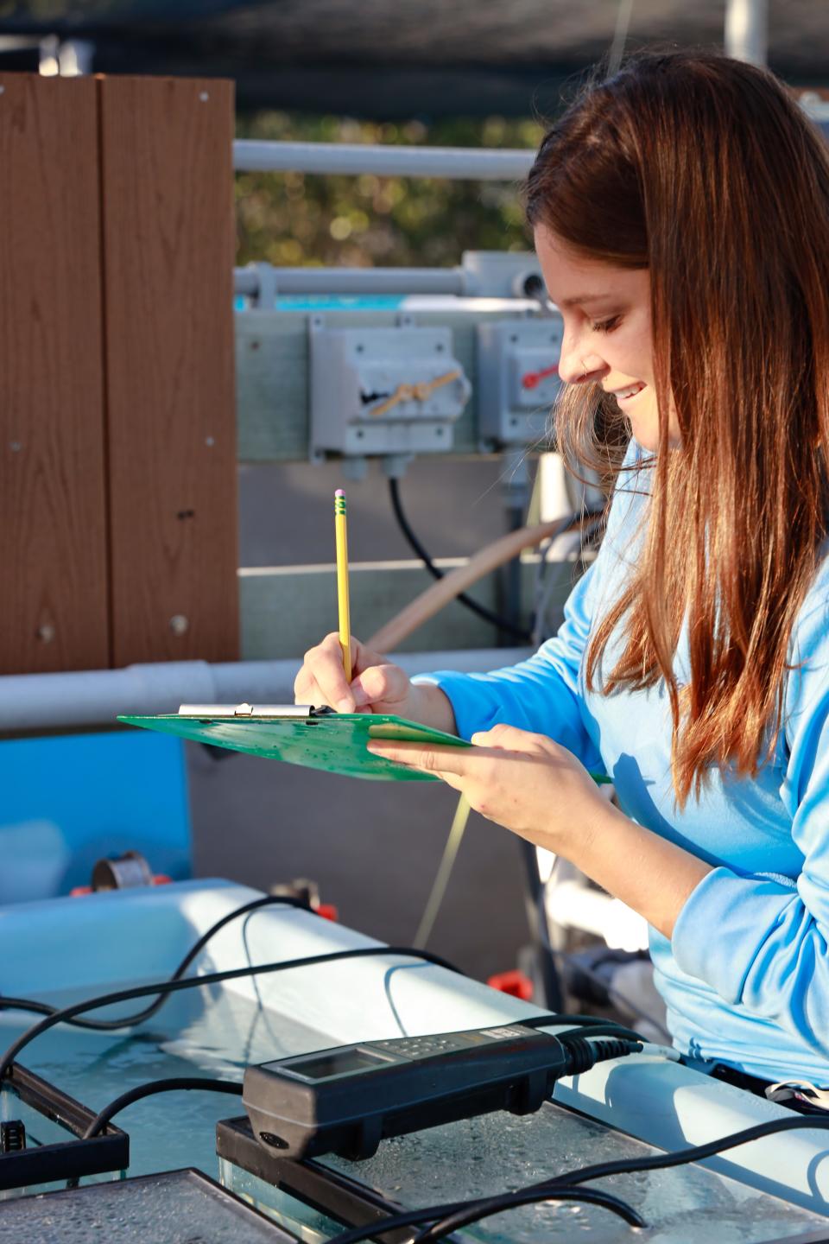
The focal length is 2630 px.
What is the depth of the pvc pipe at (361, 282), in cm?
326.0
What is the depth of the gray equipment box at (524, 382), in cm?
299.7
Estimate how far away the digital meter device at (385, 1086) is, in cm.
172.3
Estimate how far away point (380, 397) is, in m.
2.901
